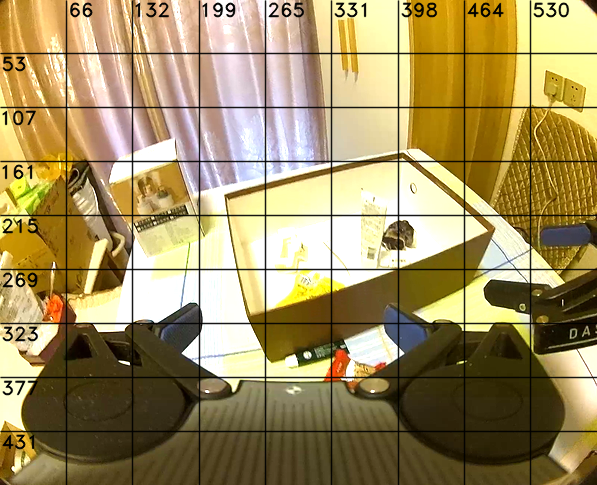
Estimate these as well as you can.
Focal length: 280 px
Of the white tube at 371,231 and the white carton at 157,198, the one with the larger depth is the white carton.
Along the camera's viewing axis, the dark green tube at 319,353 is 33.6 cm out.
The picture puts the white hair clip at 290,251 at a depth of 45.5 cm.
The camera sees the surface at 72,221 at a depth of 96.9 cm.
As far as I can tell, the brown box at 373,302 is 31.1 cm from the camera.
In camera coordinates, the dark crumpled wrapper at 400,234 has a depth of 44.0 cm.
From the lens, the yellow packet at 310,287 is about 41.3 cm away.
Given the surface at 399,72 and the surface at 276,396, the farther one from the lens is the surface at 399,72.
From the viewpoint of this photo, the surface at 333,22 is 90.2 cm away.
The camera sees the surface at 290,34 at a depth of 113.0 cm.
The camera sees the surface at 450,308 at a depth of 36.2 cm.
